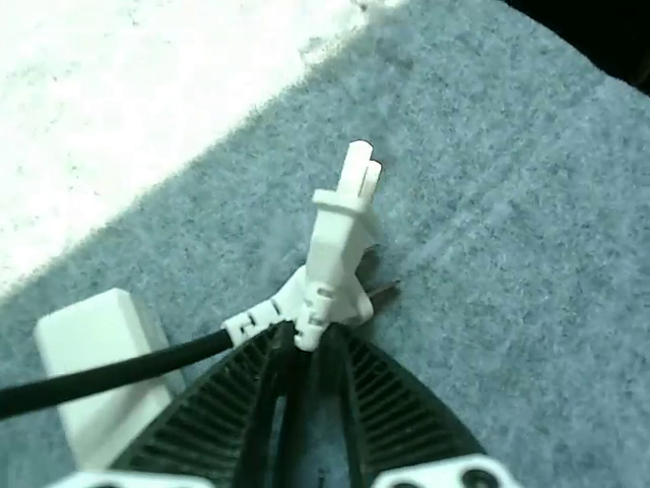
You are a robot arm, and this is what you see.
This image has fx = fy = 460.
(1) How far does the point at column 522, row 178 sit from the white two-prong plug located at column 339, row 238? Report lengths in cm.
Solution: Around 8.8cm.
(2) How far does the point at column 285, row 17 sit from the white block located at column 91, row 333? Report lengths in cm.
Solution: Around 13.6cm.
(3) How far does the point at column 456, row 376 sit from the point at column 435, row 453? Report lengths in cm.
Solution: Around 6.3cm.
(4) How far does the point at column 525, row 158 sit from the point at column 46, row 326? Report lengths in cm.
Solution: Around 16.7cm.
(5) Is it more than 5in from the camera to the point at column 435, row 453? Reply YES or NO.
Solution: NO.
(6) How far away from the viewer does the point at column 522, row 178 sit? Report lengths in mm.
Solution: Around 168mm.
